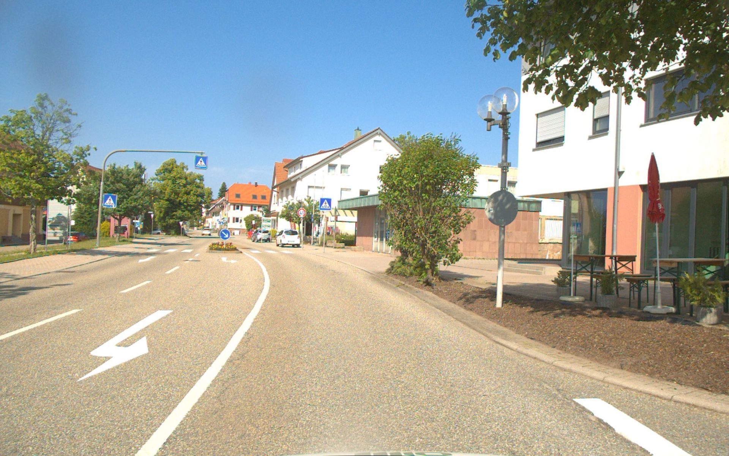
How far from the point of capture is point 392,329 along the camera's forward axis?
9.20 m

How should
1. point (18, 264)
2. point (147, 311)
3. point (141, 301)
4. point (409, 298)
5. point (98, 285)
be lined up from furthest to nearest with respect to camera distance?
1. point (18, 264)
2. point (98, 285)
3. point (409, 298)
4. point (141, 301)
5. point (147, 311)

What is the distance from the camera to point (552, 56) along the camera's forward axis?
672 cm

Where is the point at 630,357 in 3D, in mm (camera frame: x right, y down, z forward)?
(2927, 1422, 6891)

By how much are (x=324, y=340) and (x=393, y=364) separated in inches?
67.6

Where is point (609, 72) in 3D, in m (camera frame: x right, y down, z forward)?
(3.07, -1.85, 7.87)

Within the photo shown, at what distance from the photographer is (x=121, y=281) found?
16.0 meters

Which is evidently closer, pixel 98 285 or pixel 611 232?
pixel 98 285

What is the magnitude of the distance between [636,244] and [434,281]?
6.40m

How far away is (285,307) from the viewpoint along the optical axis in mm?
11331

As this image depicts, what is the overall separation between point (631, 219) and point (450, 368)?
511 inches

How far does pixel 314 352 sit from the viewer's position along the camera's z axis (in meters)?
7.43

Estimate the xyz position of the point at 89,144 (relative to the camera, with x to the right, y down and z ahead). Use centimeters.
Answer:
(-1240, -335, 2705)

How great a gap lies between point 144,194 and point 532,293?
42.3m

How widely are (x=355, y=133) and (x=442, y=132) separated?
61.8 m

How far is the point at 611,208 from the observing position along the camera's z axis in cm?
1861

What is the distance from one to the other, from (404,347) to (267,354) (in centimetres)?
176

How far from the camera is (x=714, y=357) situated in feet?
21.1

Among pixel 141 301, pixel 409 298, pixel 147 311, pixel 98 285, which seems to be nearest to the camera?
pixel 147 311

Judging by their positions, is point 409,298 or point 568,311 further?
point 409,298

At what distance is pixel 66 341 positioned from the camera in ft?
25.5

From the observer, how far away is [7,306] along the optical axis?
431 inches

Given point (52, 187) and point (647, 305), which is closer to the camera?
point (647, 305)
